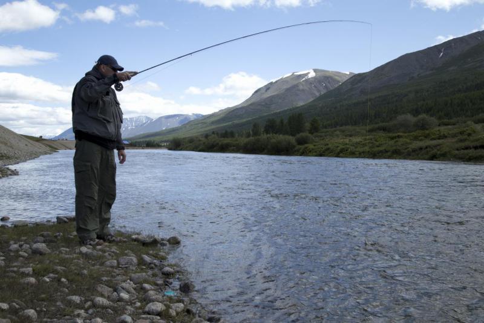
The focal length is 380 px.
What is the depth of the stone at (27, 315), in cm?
357.8
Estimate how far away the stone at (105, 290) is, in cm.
462.1
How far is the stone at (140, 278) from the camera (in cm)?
543.0
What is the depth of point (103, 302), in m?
4.223
